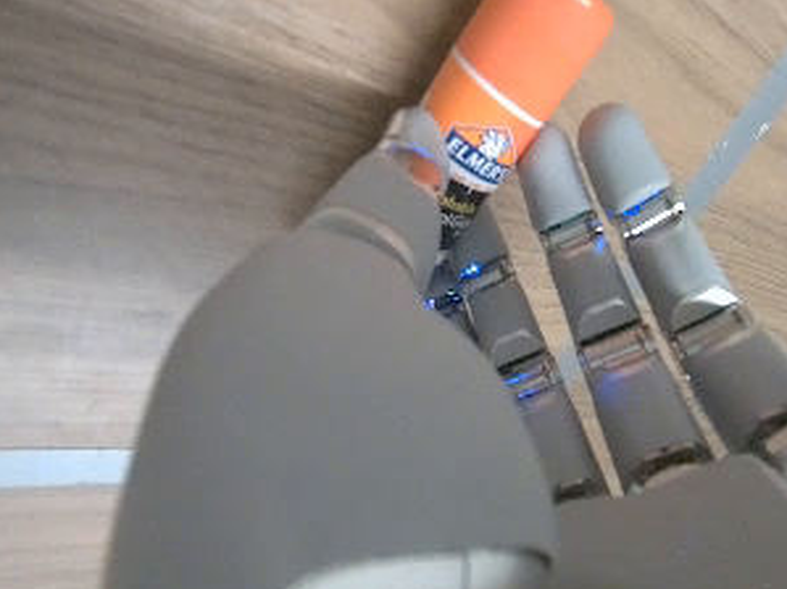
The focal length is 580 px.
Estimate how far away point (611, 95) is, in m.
0.18
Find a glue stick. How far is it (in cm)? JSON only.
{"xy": [538, 27], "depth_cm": 12.2}
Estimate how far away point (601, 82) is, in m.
0.18
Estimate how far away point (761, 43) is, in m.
0.19
